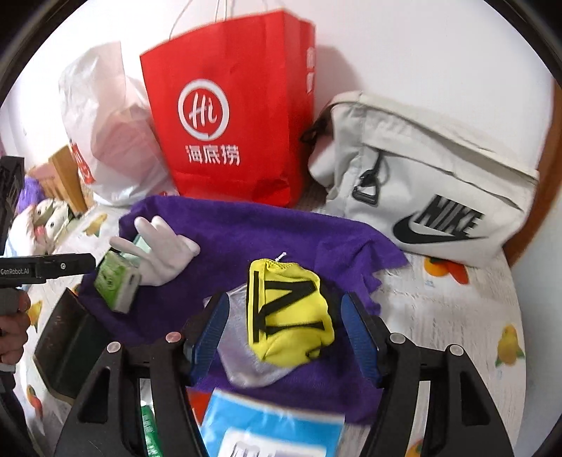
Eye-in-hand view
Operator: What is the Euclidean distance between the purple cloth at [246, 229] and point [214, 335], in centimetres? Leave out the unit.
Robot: 20.9
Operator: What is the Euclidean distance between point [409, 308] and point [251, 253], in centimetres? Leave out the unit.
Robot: 20.0
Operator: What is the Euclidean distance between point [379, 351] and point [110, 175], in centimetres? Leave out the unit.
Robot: 42.3
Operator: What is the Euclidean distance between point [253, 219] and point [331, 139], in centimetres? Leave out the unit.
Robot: 14.8
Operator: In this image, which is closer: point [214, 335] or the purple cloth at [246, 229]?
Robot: point [214, 335]
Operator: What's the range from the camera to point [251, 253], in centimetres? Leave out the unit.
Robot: 26.2
